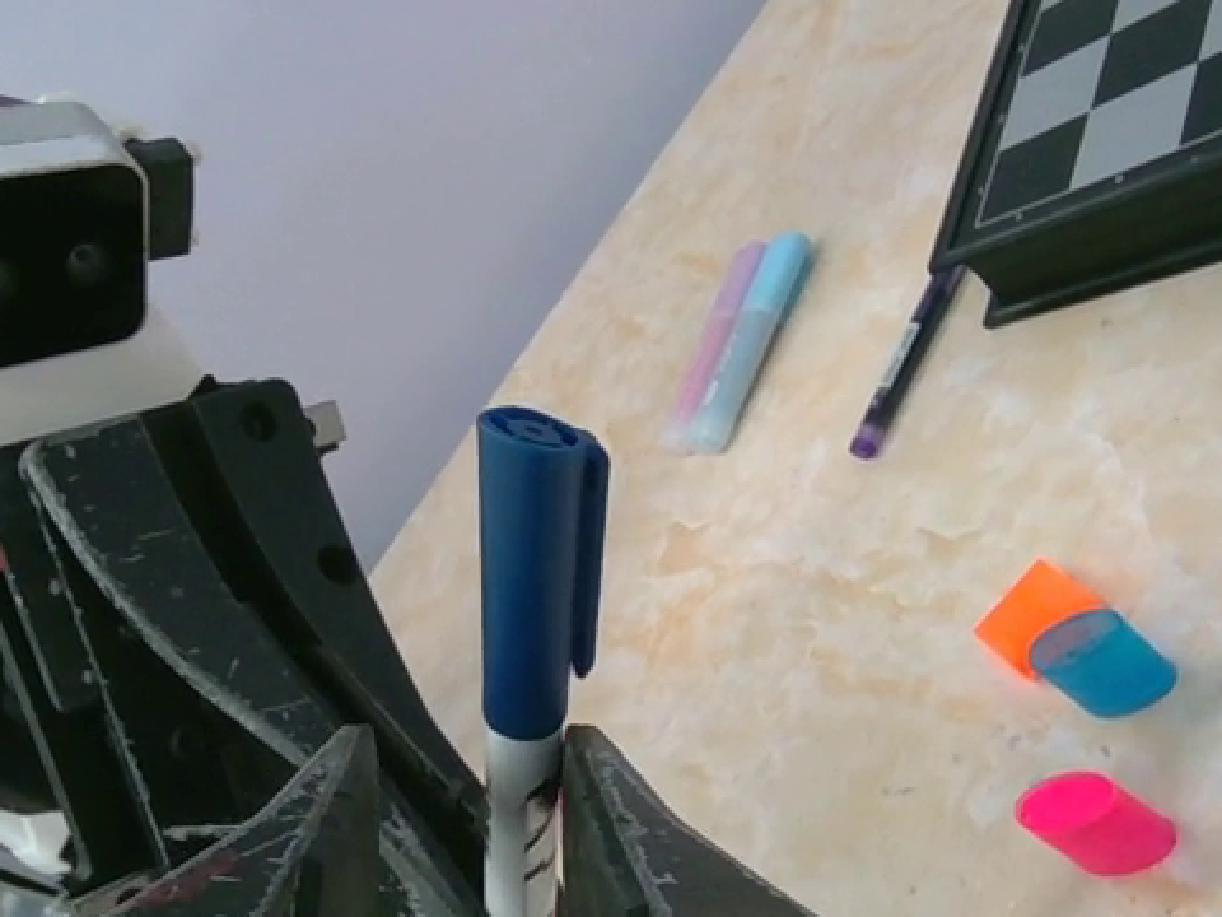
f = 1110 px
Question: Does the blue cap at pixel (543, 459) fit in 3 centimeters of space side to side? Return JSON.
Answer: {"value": true}

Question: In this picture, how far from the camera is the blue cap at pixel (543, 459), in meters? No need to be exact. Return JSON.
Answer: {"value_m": 0.12}

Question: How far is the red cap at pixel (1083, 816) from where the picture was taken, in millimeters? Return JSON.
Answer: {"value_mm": 269}

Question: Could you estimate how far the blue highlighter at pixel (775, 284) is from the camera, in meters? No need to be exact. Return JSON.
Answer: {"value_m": 0.53}

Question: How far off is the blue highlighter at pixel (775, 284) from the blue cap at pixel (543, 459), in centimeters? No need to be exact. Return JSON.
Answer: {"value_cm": 46}

